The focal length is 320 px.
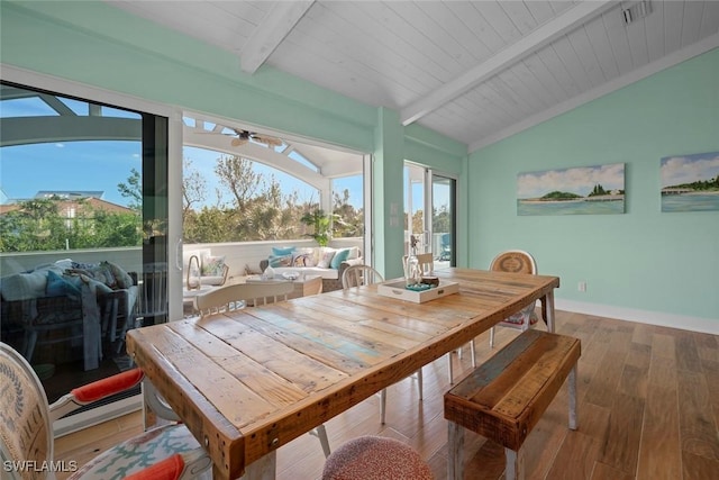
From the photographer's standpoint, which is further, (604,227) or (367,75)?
(604,227)

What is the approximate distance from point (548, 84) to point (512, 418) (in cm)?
394

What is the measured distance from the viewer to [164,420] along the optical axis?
58.1 inches

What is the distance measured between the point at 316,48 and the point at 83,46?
1464 mm

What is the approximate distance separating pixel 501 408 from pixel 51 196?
250 cm

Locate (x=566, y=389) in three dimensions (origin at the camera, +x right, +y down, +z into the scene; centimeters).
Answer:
(149, 108, 231)

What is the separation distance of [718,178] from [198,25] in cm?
500

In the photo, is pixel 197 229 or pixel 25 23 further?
pixel 197 229

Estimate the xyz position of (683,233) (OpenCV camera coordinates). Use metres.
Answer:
(3.57, -0.07, 3.53)

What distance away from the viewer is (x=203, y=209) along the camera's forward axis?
619 cm

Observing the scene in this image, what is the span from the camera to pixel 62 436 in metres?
1.84

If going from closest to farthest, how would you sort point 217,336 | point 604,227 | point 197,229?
point 217,336 → point 604,227 → point 197,229

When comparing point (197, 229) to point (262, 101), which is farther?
point (197, 229)

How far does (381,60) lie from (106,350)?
2965 mm

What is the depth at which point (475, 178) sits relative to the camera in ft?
17.0

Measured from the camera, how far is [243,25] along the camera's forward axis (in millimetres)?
2150

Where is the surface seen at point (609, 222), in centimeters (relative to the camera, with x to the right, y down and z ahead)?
(312, -22, 399)

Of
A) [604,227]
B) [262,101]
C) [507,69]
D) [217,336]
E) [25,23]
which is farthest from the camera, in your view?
[604,227]

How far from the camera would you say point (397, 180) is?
12.3ft

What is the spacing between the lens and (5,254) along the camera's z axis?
1.68 m

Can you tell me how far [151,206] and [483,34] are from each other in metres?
2.87

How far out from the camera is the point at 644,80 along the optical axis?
3713 millimetres

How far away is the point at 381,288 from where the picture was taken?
1838 mm
